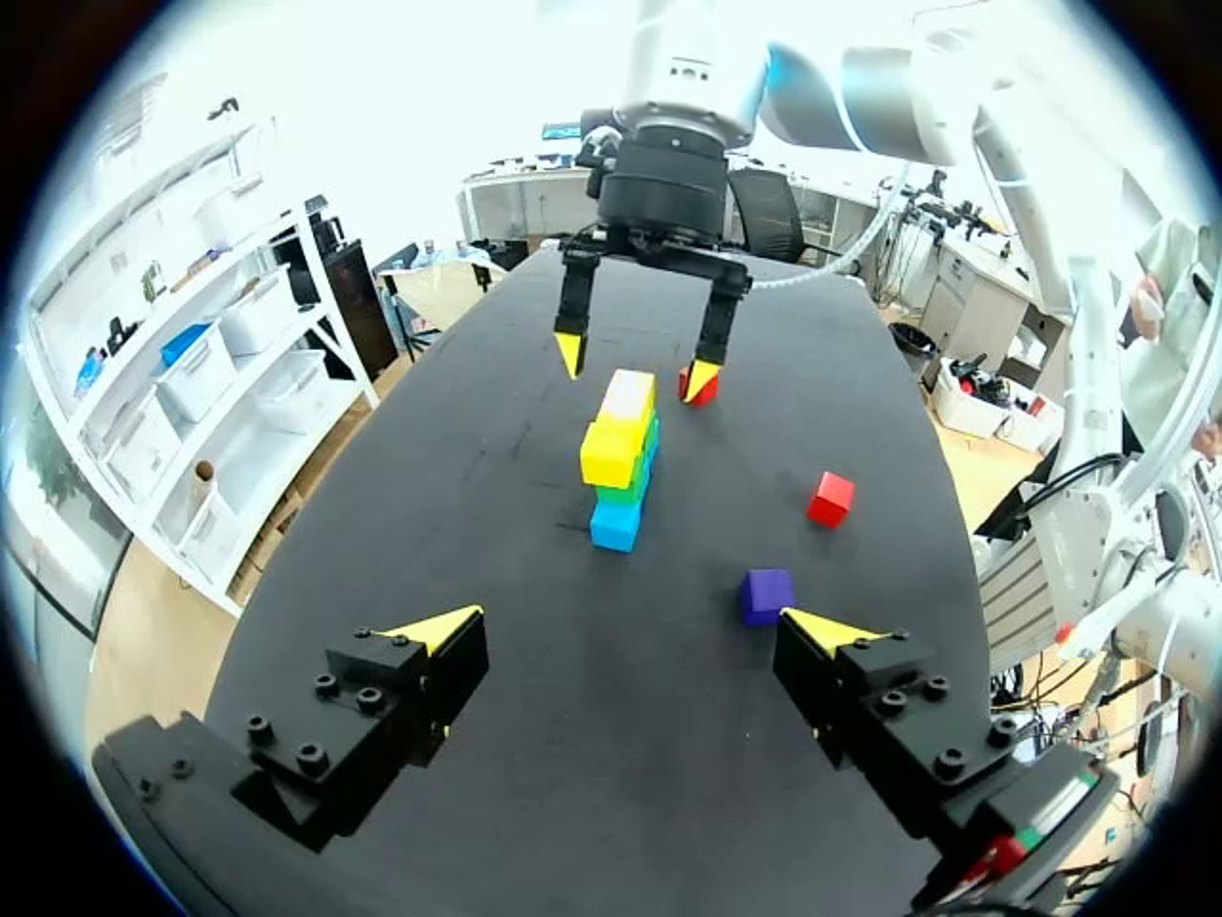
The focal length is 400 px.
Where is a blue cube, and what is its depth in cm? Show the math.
Pixel: (617, 520)
Edge pixels: (590, 527), (638, 527)
Span in pixels = 638 − 590 = 48 px
Actual span ≈ 3.4 cm
Distance = focal length × actual span ÷ span in pixels = 400 × 3.4 ÷ 48 = 28.3 cm
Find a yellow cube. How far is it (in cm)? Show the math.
Pixel: (608, 457)
Edge pixels: (605, 486), (613, 424)
Span in pixels = √((613 − 605)² + (486 − 424)²) = 63 px
Actual span ≈ 4.1 cm
Distance = focal length × actual span ÷ span in pixels = 400 × 4.1 ÷ 63 = 26.0 cm
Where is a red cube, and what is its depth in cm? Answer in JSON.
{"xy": [829, 507], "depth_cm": 29.8}
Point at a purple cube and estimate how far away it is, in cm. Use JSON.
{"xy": [766, 593], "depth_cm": 24.7}
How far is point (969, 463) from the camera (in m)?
1.36
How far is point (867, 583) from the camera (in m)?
0.28
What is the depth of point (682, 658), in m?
0.25
